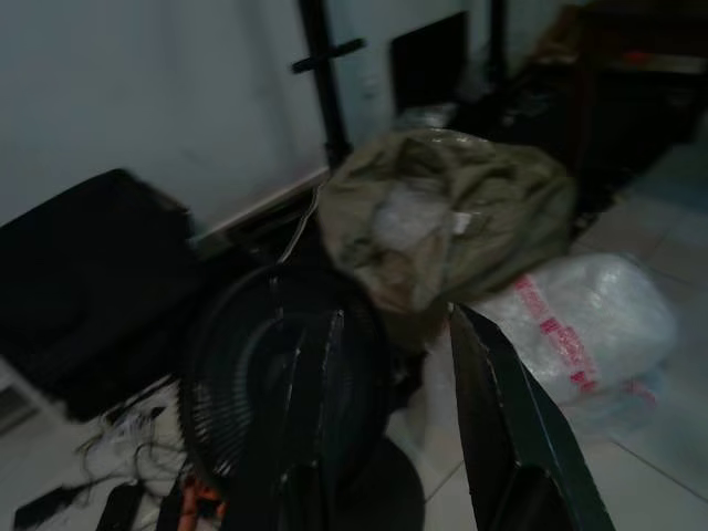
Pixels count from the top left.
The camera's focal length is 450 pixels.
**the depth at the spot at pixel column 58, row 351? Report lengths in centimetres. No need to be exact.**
roughly 101 centimetres

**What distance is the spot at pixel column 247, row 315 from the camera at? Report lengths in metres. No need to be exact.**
roughly 0.59 metres

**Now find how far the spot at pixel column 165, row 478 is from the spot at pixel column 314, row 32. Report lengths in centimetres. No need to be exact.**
roughly 115 centimetres

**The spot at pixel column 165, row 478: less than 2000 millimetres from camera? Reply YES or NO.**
YES

